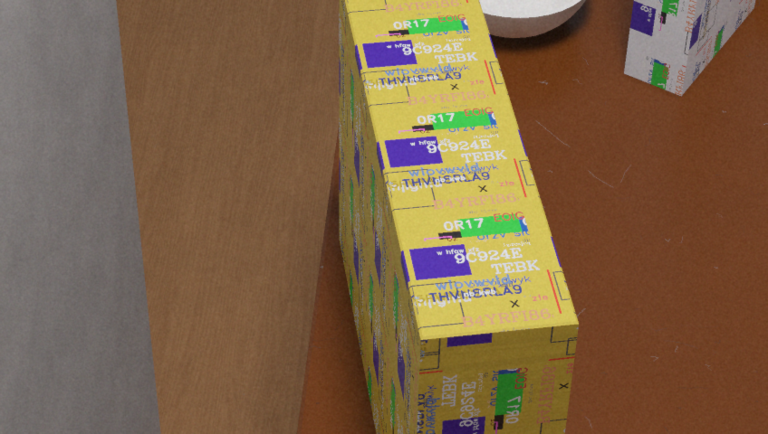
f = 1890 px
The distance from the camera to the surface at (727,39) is 102.5 centimeters.
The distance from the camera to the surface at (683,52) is 97.3 centimeters.
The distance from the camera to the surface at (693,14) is 95.4 centimeters.
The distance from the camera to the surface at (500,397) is 67.7 centimeters.
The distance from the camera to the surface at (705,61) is 100.4 centimeters.
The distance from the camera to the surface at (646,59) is 98.9 centimeters.
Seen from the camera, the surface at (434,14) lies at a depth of 77.9 centimeters.
